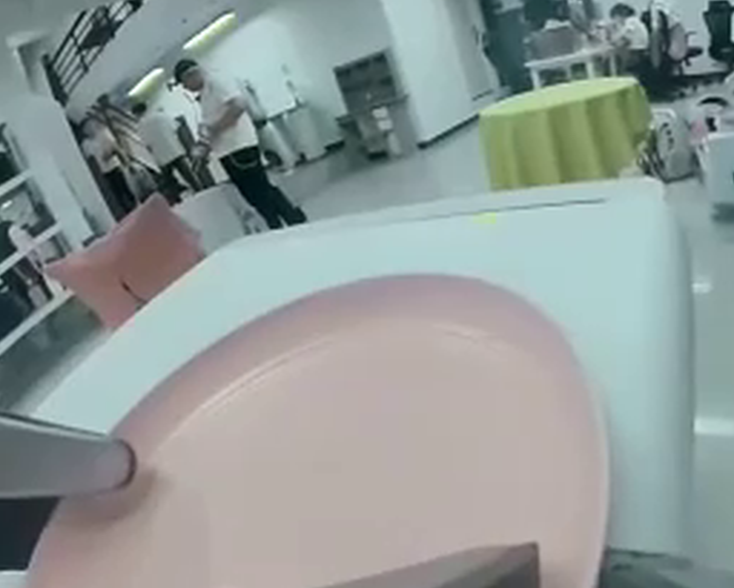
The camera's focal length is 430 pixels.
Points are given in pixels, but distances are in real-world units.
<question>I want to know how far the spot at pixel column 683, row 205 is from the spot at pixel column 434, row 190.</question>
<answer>roughly 2214 millimeters</answer>
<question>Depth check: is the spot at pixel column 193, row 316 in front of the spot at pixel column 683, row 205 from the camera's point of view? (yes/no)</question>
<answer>yes</answer>
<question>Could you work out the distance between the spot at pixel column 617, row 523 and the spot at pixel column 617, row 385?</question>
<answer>roughly 61 millimeters</answer>
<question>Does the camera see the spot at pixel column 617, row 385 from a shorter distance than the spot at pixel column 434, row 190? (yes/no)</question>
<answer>yes</answer>
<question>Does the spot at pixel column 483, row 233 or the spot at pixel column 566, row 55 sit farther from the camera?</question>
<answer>the spot at pixel column 566, row 55</answer>
